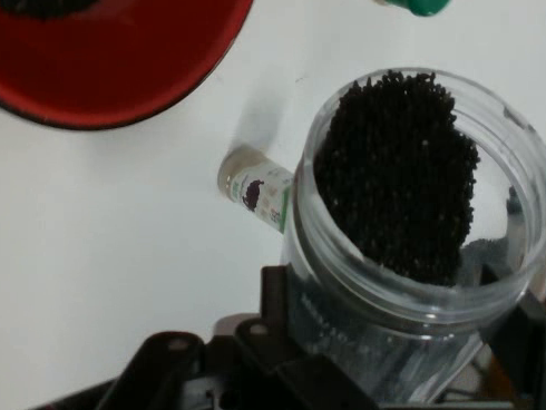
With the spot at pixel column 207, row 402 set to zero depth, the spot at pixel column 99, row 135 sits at 23.1cm.
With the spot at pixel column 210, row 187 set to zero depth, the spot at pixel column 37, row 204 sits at -8.3cm.
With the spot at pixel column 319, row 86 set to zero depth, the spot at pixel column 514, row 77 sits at 19.7cm.
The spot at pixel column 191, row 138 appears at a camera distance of 41.4cm.
